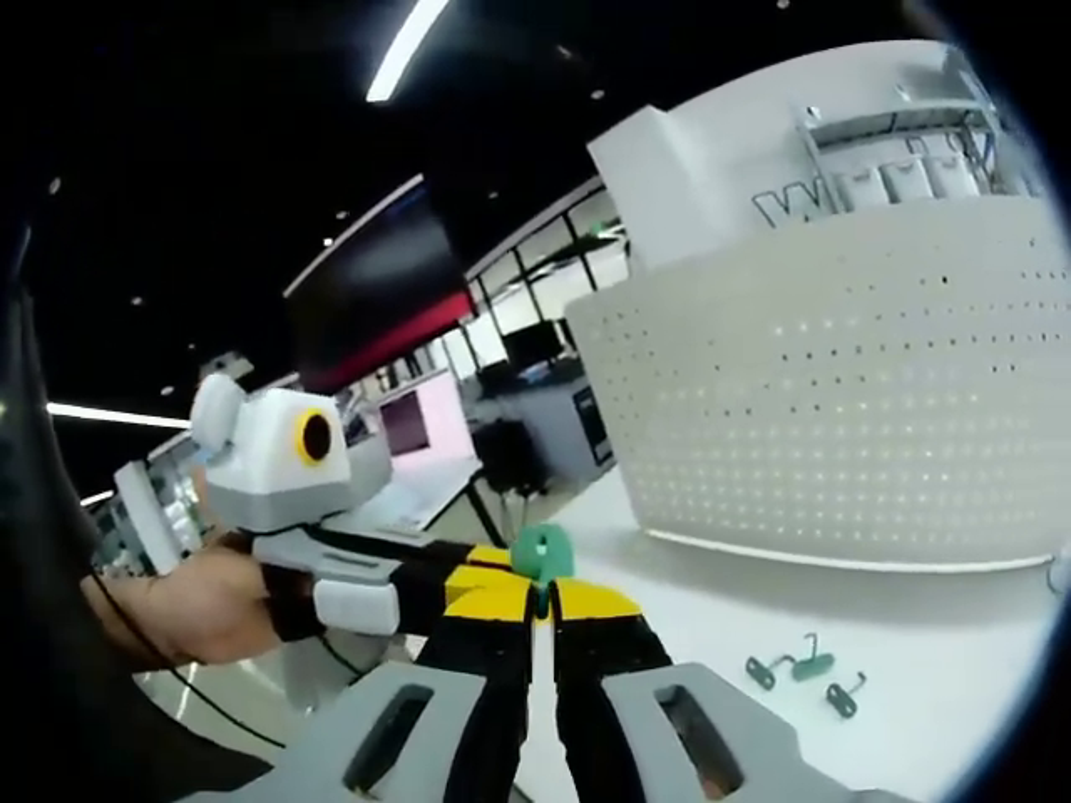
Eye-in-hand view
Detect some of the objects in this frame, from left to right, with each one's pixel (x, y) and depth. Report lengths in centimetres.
1. large black television: [392, 283]; 67.1 cm
2. black computer monitor: [405, 430]; 91.5 cm
3. white desk: [414, 497]; 77.2 cm
4. black computer monitor: [496, 378]; 311.6 cm
5. black office chair: [507, 454]; 277.8 cm
6. black computer monitor: [541, 342]; 313.1 cm

